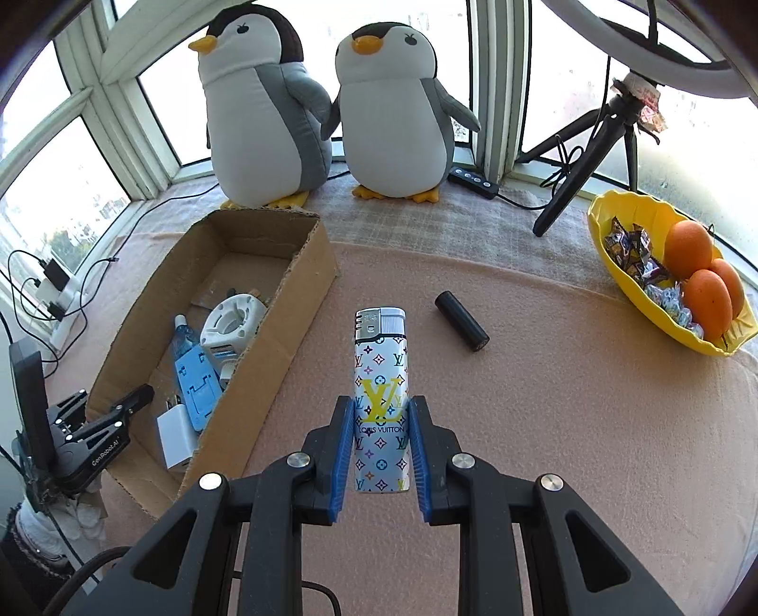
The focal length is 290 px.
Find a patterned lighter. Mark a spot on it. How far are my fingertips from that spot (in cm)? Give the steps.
Where the fingertips would meet: at (383, 409), depth ≈ 12.9 cm
Patterned lighter: at (383, 454), depth ≈ 10.8 cm
Forward = object depth - fingertip depth = 10.8 - 12.9 = -2.1 cm
Right of the fingertips ≈ 0.0 cm
Down from the fingertips ≈ 1.3 cm
Straight-line distance = √(forward² + right² + down²) = √((-2.1)² + 0.0² + 1.3²) = 2.5 cm
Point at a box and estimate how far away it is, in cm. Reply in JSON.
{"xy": [277, 253], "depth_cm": 28.5}
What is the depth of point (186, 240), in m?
0.255
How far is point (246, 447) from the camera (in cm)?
18.6
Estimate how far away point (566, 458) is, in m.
0.164
